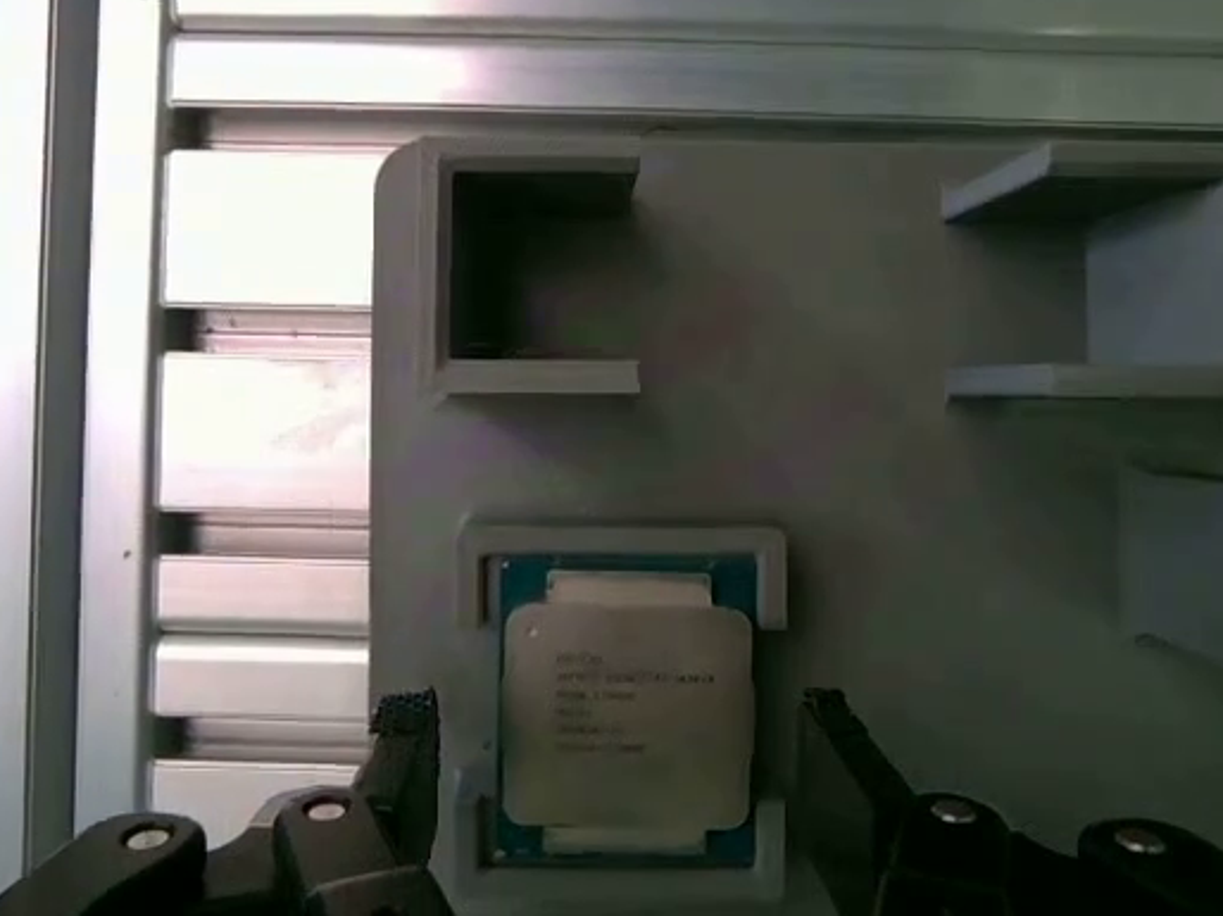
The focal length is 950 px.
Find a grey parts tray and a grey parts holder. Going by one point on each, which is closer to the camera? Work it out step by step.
Grey parts tray: pixel (788, 291), depth ≈ 17.8 cm
Grey parts holder: pixel (1169, 231), depth ≈ 15.3 cm
Compare the depths: 15.3 < 17.8
Closer: grey parts holder
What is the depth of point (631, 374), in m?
0.139
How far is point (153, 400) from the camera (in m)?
0.186
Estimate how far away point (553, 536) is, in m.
0.166
